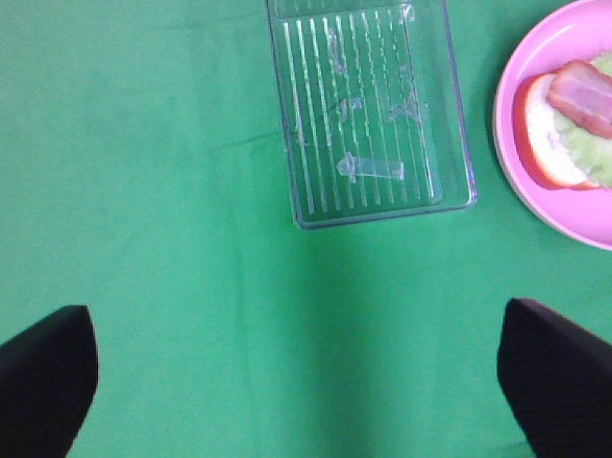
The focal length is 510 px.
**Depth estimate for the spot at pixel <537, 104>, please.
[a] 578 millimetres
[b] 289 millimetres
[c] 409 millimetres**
c

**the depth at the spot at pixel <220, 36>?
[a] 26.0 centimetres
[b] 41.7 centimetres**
b

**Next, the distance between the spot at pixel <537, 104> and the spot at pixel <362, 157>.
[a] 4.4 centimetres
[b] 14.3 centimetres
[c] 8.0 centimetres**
b

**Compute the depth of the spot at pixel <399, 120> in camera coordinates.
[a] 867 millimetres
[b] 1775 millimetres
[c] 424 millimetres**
c

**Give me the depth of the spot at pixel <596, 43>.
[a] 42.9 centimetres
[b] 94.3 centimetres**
a

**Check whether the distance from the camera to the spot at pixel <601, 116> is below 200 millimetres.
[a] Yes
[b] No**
b

